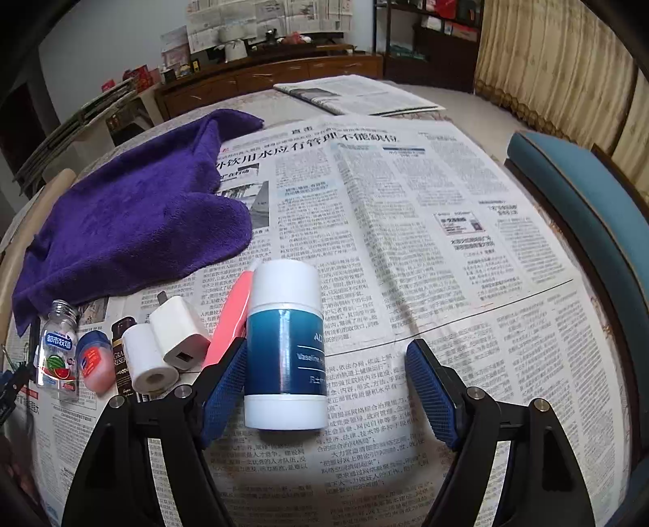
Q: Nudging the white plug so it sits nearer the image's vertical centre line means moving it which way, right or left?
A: Right
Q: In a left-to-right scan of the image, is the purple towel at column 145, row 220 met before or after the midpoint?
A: Before
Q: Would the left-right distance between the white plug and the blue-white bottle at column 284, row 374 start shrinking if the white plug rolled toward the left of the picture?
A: No
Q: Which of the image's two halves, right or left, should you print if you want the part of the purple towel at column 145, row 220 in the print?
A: Left
